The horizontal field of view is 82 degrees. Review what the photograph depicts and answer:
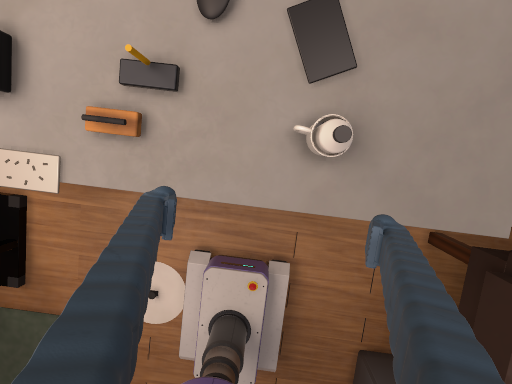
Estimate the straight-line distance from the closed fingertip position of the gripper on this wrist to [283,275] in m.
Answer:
1.194

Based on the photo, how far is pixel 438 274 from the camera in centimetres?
152.7

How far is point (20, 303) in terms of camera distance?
1.650 meters

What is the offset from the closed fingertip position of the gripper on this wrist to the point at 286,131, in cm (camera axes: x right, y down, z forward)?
(6.0, -18.0, 42.5)

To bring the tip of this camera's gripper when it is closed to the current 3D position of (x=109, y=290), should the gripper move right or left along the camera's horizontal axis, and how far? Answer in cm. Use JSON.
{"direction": "left", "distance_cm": 6.5}

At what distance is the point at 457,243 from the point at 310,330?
844 mm

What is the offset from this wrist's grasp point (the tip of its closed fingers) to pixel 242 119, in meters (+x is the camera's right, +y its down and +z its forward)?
(-0.048, -0.210, 0.426)

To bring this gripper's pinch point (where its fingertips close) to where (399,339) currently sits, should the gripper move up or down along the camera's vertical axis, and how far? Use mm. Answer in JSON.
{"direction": "down", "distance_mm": 28}

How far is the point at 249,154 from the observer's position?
0.737m

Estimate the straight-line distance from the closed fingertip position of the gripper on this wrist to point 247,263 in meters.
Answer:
1.160

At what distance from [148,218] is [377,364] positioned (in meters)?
1.691

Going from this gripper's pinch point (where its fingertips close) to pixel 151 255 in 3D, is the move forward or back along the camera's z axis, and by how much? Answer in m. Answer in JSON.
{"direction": "back", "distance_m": 0.147}

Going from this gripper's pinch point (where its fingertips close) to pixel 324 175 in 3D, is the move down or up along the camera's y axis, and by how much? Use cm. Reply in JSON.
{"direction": "up", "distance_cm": 7.2}

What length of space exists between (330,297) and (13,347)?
1804mm

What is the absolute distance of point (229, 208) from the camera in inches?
60.30

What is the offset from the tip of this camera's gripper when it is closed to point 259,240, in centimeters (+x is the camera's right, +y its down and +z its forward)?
(0.4, 22.3, 124.5)

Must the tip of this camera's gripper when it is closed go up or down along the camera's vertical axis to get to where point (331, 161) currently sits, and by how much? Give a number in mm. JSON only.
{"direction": "up", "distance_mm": 107}

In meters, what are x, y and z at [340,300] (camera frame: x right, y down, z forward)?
(0.449, 0.577, 1.567)

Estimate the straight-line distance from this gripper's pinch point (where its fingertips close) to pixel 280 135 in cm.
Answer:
46.2

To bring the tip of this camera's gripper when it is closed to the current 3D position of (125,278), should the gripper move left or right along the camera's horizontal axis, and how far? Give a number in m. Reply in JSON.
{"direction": "left", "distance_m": 0.065}
